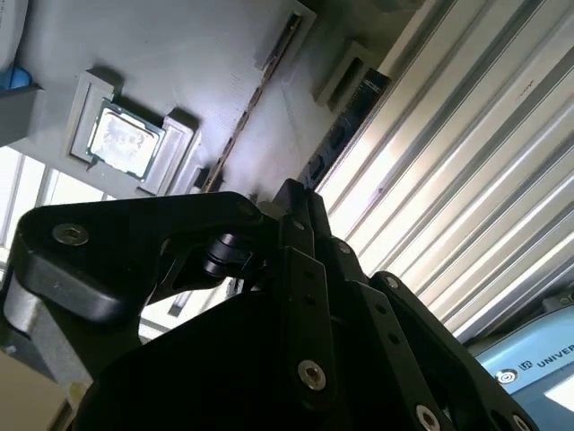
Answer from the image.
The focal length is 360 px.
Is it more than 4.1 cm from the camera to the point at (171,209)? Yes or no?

yes

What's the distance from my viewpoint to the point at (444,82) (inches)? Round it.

8 in

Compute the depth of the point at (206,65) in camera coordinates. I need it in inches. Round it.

8 in

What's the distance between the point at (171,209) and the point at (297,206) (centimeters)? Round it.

5 cm

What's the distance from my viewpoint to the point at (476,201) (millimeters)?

242 mm

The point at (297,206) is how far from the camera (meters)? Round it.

0.13 m

